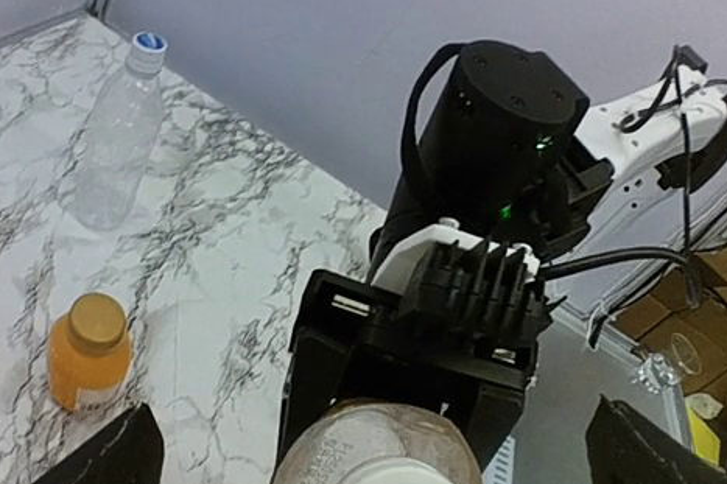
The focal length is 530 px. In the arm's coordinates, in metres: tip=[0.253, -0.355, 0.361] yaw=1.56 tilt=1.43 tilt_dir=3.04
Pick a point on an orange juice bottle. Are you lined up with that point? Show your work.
Orange juice bottle: pixel (89, 349)
Where the gripper would land if lowered straight down: below the image
Offset right in the image ≈ -0.076 m
Offset up in the image ≈ 0.132 m
Image right, in the arm's axes = (cos(yaw), sin(yaw)) = (cos(1.56), sin(1.56)) = (0.011, 1.000)
Image up, in the arm's axes = (-sin(yaw), cos(yaw)) = (-1.000, 0.011)
Move = offset right × image right + offset up × image up = -0.076 × (0.011, 1.000) + 0.132 × (-1.000, 0.011) = (-0.133, -0.075) m
New position = tip + move = (0.253, -0.355) + (-0.133, -0.075) = (0.120, -0.430) m
Length of the move = √((-0.133)² + (-0.075)²) = 0.153 m
Lined up (within 0.02 m)? 0.153 ≥ 0.02, so no
